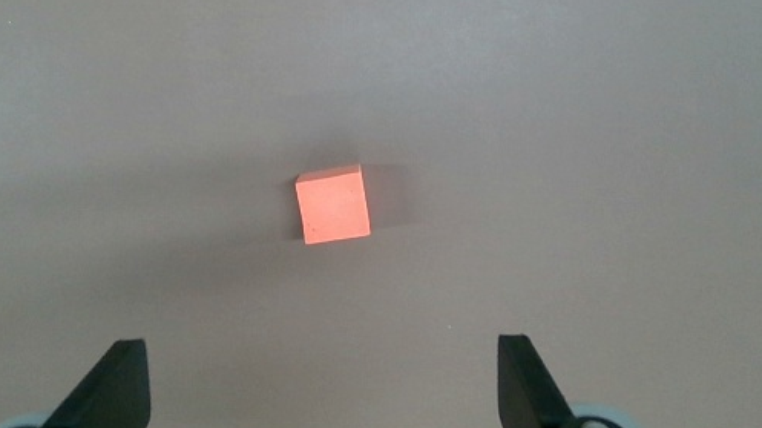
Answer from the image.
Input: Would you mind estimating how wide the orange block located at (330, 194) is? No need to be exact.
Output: about 6 centimeters
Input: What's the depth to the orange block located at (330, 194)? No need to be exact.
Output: about 55 centimeters
